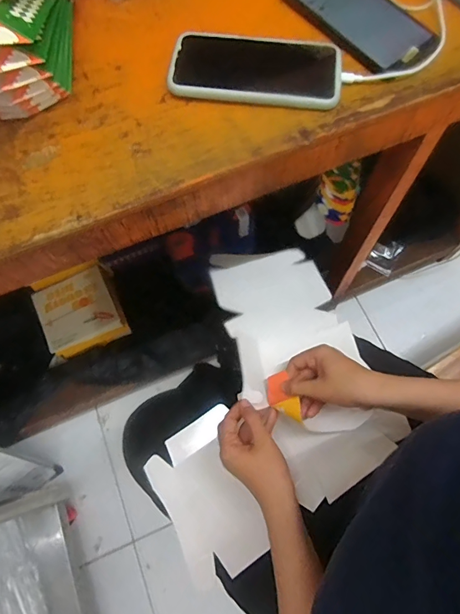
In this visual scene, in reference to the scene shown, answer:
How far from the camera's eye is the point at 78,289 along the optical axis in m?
1.012

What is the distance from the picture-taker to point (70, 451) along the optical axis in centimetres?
113.0

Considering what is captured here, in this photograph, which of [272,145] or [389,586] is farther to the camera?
[272,145]

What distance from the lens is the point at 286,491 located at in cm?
44.1

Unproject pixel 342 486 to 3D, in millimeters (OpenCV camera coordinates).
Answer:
(136, 214, 500)

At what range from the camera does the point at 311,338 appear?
1.863 ft

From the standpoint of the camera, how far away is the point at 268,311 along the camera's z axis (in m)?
0.603

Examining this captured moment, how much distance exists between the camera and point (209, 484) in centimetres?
55.4

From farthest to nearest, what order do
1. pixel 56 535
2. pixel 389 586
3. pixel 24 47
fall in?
pixel 56 535 > pixel 24 47 > pixel 389 586

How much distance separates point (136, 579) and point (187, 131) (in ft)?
3.532

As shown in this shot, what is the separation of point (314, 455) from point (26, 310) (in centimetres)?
88.0

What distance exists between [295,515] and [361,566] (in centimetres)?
15.7

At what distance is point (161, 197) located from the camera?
1.195 feet

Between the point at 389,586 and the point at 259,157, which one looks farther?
the point at 259,157

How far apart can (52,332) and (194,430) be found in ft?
1.923

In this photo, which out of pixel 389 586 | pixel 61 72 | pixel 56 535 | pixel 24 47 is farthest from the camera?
pixel 56 535

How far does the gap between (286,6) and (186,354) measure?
797 mm

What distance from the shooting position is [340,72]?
389 mm

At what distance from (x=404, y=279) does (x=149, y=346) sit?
2.501 ft

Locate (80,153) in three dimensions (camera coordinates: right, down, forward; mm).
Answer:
(-145, -149, 382)

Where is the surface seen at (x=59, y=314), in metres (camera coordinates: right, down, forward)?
(-0.421, 0.014, 1.002)

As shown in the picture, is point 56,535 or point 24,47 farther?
point 56,535

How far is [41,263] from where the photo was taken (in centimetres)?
38.8
